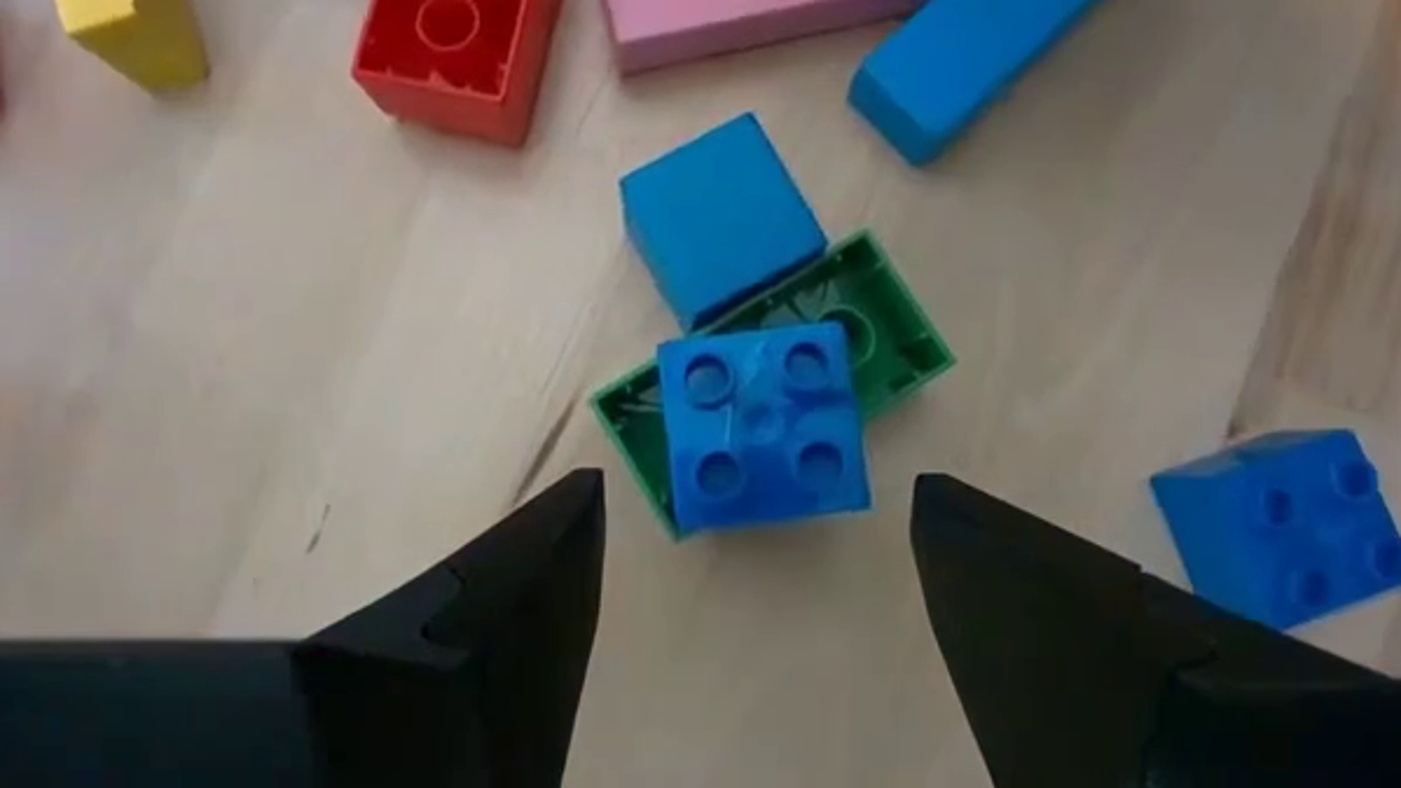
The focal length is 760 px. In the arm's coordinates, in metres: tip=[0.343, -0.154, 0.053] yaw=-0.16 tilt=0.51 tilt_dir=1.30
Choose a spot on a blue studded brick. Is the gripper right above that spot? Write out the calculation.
Blue studded brick: pixel (763, 424)
Going straight down, the gripper lands at: (730, 505)
Offset right in the image ~ 0.006 m
Offset up in the image ~ 0.013 m
Image right, in the arm's axes = (cos(yaw), sin(yaw)) = (cos(-0.16), sin(-0.16)) = (0.987, -0.159)
Image up, in the arm's axes = (-sin(yaw), cos(yaw)) = (0.159, 0.987)
Move = offset right * image right + offset up * image up = 0.006 * (0.987, -0.159) + 0.013 * (0.159, 0.987) = (0.008, 0.012) m
Goal = tip + move = (0.343, -0.154) + (0.008, 0.012) = (0.351, -0.142) m
Distance to move = sqrt(0.008**2 + 0.012**2) = 0.014 m
Lined up (within 0.02 m)? 0.014 < 0.02, so yes
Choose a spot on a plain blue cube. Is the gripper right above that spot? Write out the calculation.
Plain blue cube: pixel (719, 211)
Going straight down, the gripper lands at: (730, 505)
Offset right in the image ~ 0.000 m
Offset up in the image ~ 0.054 m
Image right, in the arm's axes = (cos(yaw), sin(yaw)) = (cos(-0.16), sin(-0.16)) = (0.987, -0.159)
Image up, in the arm's axes = (-sin(yaw), cos(yaw)) = (0.159, 0.987)
Move = offset right * image right + offset up * image up = 0.000 * (0.987, -0.159) + 0.054 * (0.159, 0.987) = (0.009, 0.053) m
Goal = tip + move = (0.343, -0.154) + (0.009, 0.053) = (0.352, -0.101) m
Distance to move = sqrt(0.009**2 + 0.053**2) = 0.054 m
Lined up (within 0.02 m)? 0.054 >= 0.02, so no
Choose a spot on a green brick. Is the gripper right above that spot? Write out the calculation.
Green brick: pixel (911, 330)
Going straight down, the gripper lands at: (730, 505)
Offset right in the image ~ 0.038 m
Offset up in the image ~ 0.034 m
Image right, in the arm's axes = (cos(yaw), sin(yaw)) = (cos(-0.16), sin(-0.16)) = (0.987, -0.159)
Image up, in the arm's axes = (-sin(yaw), cos(yaw)) = (0.159, 0.987)
Move = offset right * image right + offset up * image up = 0.038 * (0.987, -0.159) + 0.034 * (0.159, 0.987) = (0.043, 0.028) m
Goal = tip + move = (0.343, -0.154) + (0.043, 0.028) = (0.386, -0.126) m
Distance to move = sqrt(0.043**2 + 0.028**2) = 0.051 m
Lined up (within 0.02 m)? 0.051 >= 0.02, so no
